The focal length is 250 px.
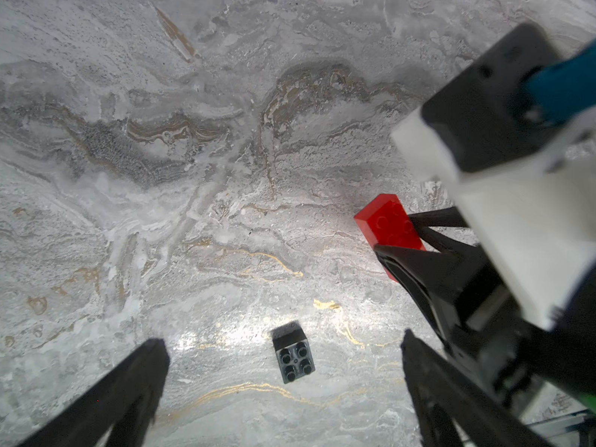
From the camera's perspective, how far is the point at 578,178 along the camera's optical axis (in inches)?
3.86

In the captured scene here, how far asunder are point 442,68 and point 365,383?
332 mm

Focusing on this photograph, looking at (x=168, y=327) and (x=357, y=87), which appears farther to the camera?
(x=357, y=87)

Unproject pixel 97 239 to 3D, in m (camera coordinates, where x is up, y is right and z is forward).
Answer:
(-0.012, -0.173, 0.210)

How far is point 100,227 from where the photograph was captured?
210 mm

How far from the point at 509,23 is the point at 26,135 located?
50.8 cm

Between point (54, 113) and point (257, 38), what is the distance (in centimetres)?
18.7

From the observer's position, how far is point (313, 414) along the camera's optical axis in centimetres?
26.6

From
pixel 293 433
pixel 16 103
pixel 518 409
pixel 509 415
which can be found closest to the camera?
pixel 509 415

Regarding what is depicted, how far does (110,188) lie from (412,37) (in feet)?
1.10

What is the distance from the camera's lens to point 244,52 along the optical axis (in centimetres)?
23.1

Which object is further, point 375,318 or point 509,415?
point 375,318

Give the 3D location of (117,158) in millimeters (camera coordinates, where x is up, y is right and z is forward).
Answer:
(54, -158, 210)

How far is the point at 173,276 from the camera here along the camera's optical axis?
8.90 inches

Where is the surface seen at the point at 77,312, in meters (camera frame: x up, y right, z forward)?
(-0.071, -0.189, 0.209)

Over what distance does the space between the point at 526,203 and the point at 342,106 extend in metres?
0.19

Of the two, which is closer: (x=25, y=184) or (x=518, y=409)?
(x=518, y=409)

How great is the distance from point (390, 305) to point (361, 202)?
4.28 inches

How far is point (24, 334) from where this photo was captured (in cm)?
20.0

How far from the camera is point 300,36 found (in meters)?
0.24

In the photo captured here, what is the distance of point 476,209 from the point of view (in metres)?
0.11

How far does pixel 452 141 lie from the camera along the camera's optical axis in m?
0.11

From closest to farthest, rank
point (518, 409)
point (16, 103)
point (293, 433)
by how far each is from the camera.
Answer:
point (518, 409) < point (16, 103) < point (293, 433)
